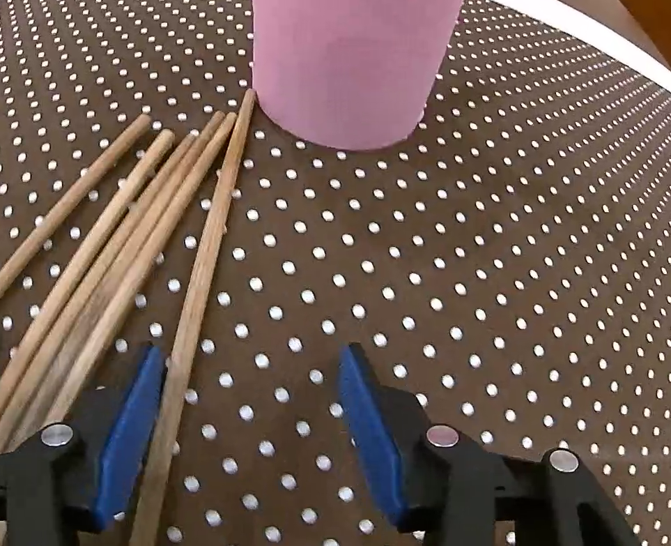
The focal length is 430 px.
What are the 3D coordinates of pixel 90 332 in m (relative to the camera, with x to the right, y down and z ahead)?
(-0.074, 0.019, 0.116)

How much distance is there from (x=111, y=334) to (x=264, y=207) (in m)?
0.070

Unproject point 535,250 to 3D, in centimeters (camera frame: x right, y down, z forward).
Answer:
(8.6, -0.8, 16.9)

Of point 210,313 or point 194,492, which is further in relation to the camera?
point 210,313

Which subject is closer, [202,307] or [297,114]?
[202,307]

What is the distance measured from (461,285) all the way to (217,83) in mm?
137

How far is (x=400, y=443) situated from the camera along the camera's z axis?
3.10 inches

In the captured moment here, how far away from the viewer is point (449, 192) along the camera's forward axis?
17.3 cm

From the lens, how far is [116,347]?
119 millimetres

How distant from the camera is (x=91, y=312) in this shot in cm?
11.8

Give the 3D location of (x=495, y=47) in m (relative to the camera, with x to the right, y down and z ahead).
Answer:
(0.114, -0.145, 0.246)

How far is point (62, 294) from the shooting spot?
0.389 ft

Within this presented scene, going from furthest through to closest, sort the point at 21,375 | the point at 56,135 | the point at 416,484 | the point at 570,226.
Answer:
the point at 570,226 → the point at 56,135 → the point at 21,375 → the point at 416,484

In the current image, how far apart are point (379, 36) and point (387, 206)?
0.063 meters

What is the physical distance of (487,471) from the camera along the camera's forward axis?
7.0 centimetres

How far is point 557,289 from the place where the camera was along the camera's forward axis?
0.531ft

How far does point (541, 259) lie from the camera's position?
168mm

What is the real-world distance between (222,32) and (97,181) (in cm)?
11.6

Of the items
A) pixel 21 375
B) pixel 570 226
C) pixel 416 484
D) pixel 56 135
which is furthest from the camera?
pixel 570 226

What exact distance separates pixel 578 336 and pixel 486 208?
66 mm

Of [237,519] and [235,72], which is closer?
[237,519]

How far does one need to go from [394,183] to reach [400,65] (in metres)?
0.047

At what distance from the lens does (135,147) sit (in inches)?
6.10
